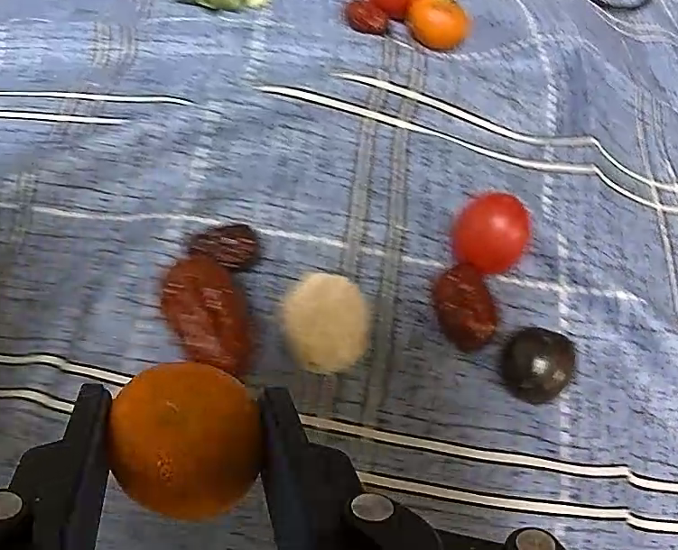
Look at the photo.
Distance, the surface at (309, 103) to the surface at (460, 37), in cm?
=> 10.8 centimetres
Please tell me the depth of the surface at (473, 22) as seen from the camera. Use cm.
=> 29.2 centimetres
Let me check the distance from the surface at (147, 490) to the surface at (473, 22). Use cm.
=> 29.3 centimetres
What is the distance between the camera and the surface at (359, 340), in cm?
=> 17.7 centimetres
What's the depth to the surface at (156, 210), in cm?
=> 21.6 centimetres
